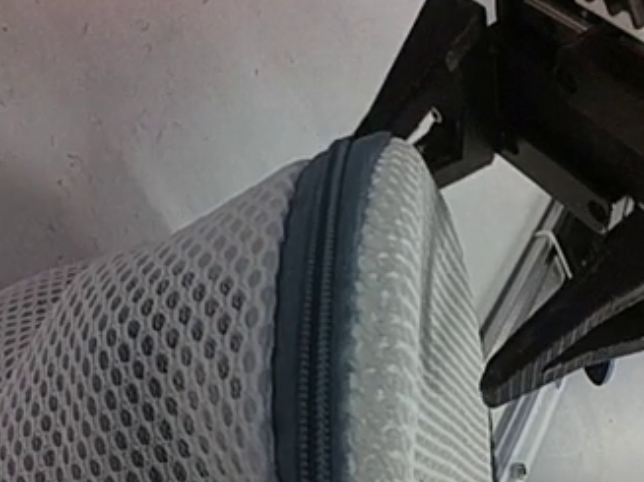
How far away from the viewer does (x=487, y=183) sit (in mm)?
466

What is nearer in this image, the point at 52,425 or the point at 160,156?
the point at 52,425

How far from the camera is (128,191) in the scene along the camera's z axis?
0.259 metres

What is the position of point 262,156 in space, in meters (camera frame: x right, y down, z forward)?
(-0.028, -0.040, 0.315)

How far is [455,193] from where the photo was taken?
1.415 ft

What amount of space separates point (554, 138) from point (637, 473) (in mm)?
511

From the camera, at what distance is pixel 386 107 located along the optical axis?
18.2cm

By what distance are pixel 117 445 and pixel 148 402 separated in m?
0.010

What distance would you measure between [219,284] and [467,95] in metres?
0.121

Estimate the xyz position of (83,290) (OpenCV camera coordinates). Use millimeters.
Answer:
(-44, 8, 120)

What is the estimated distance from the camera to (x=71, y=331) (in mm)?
114

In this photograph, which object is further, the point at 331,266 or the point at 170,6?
the point at 170,6

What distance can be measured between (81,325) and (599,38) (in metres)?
0.147

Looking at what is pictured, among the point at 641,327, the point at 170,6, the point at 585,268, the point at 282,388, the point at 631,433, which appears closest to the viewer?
the point at 282,388

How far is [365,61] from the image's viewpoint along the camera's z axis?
1.272ft

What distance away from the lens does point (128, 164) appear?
0.858ft

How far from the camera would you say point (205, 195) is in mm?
286

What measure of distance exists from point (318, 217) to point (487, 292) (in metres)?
0.356

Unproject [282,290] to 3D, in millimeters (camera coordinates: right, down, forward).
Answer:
(-6, 7, 96)

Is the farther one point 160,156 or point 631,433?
point 631,433

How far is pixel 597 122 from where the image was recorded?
0.581 feet

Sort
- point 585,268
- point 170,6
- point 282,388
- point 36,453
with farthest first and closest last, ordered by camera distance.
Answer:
point 170,6, point 585,268, point 36,453, point 282,388

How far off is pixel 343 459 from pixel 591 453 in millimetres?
498
